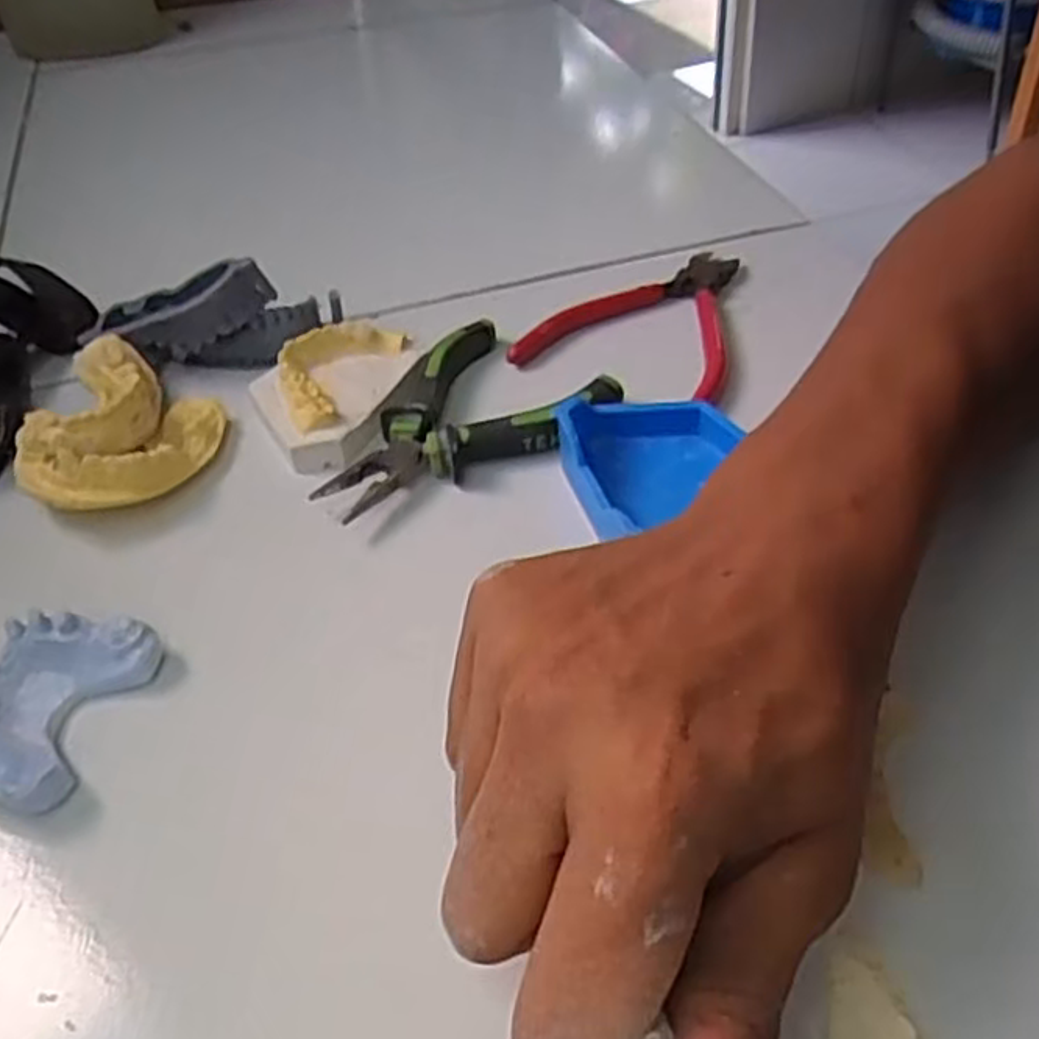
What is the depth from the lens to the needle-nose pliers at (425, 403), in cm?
36.7
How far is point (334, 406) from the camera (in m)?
0.372
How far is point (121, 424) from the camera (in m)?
0.343
